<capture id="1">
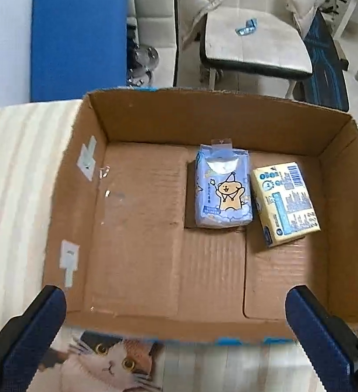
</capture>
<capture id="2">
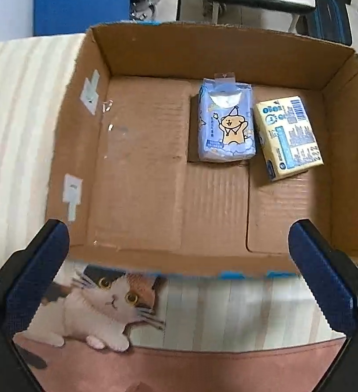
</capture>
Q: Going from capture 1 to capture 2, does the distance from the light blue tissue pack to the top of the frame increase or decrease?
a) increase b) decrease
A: b)
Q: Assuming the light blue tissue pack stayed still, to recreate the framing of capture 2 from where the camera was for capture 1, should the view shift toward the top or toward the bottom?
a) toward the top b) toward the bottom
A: b)
